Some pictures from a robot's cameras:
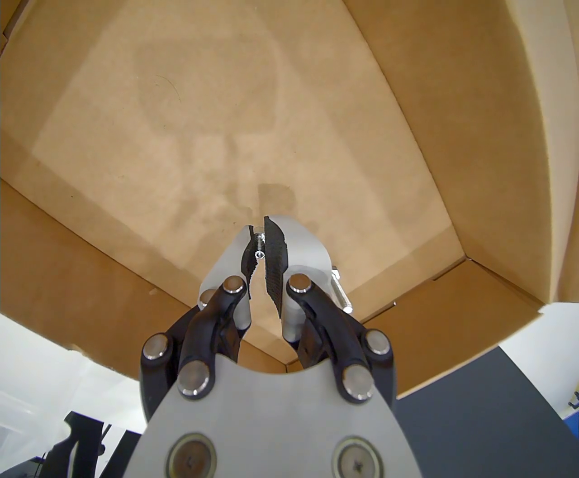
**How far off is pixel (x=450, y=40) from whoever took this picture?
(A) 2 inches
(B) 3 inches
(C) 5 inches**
B

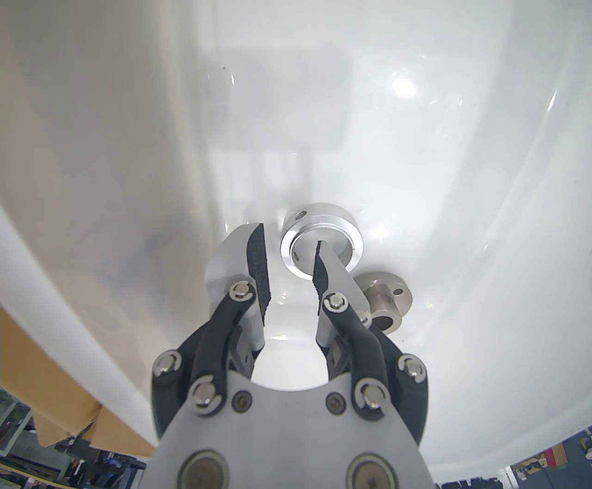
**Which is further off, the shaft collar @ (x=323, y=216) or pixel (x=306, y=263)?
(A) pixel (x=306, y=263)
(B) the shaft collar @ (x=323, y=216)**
A

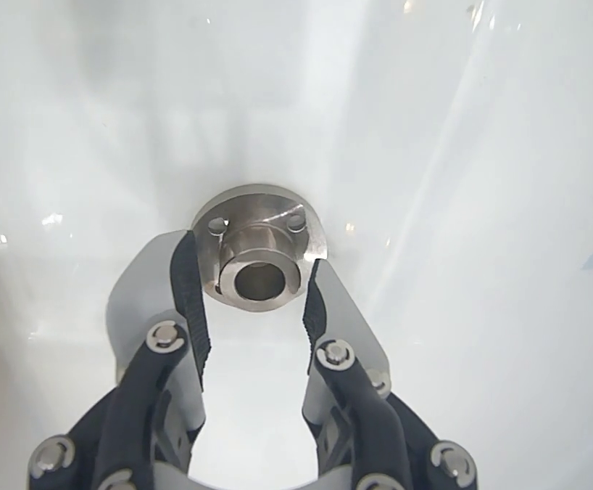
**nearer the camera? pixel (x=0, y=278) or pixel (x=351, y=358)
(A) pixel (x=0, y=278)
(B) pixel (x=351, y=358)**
B

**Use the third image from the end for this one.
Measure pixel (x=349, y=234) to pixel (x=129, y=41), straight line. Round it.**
7 inches

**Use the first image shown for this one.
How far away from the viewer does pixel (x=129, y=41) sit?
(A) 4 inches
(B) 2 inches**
A

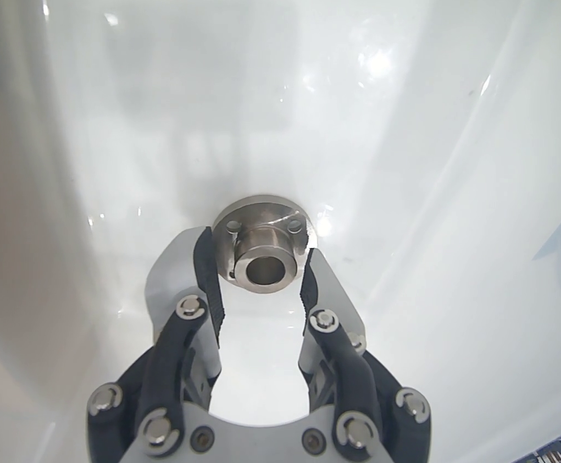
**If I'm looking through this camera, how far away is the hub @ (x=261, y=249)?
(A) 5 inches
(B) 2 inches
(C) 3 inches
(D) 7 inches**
A

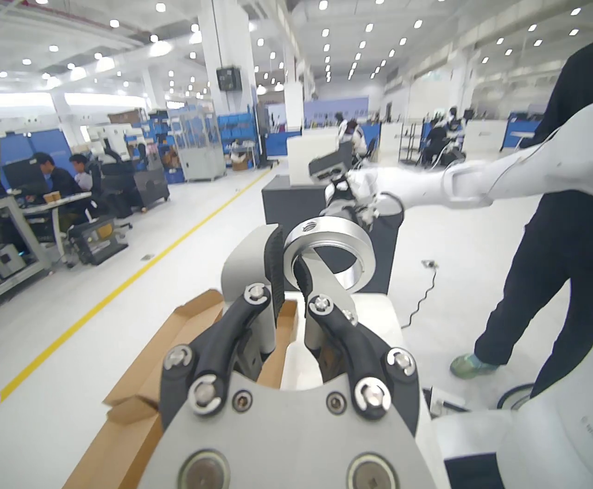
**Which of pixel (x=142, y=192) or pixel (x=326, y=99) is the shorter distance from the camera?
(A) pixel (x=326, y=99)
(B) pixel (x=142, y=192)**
B

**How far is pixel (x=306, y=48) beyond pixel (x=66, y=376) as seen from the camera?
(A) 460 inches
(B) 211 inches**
B

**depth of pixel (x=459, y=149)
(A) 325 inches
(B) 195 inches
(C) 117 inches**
B

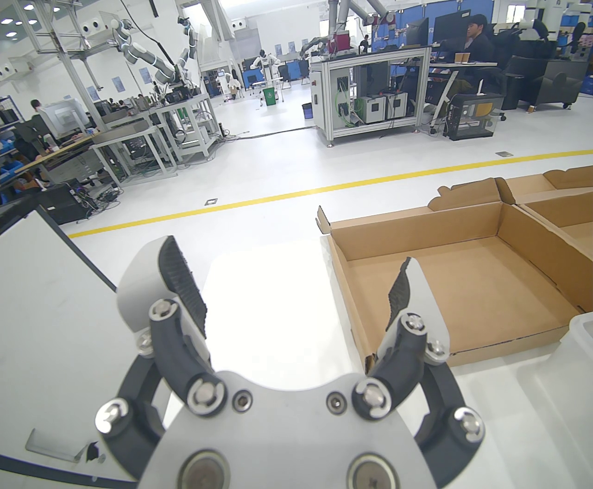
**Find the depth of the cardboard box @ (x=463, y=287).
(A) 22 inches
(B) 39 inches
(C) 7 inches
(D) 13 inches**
D

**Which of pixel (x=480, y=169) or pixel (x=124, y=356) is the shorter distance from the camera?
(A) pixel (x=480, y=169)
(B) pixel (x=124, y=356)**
B

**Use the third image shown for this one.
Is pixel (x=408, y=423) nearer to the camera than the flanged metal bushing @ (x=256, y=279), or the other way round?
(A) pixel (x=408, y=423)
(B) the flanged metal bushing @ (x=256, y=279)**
A

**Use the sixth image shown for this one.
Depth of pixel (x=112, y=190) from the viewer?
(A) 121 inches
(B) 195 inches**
A

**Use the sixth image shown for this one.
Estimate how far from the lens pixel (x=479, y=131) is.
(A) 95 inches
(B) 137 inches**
A

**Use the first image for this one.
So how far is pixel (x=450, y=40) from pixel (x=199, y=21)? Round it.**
4 inches

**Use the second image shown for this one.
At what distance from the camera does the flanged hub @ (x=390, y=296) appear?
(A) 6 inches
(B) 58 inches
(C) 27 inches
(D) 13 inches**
A

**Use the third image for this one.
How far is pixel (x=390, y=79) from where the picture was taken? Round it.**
5 inches

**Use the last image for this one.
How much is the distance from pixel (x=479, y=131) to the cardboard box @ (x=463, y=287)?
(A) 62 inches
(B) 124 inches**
B

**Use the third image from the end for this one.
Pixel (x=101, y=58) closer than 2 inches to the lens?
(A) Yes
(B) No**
B

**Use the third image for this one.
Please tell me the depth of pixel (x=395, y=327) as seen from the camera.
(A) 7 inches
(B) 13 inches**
A

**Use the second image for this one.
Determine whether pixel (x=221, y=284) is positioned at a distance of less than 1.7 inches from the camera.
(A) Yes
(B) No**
B

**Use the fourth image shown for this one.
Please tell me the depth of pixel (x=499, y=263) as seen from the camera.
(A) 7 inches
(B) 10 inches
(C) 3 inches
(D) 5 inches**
A

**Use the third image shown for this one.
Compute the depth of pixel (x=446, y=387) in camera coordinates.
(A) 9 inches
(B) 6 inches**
A

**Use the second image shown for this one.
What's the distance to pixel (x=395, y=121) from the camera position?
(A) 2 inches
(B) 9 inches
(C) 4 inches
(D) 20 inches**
C

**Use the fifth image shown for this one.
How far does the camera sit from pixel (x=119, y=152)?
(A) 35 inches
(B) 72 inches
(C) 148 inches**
C

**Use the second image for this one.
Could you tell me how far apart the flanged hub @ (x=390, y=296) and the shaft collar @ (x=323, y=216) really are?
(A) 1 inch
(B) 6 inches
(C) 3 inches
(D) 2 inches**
C

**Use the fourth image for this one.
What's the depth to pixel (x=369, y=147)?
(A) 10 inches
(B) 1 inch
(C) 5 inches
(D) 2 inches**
C

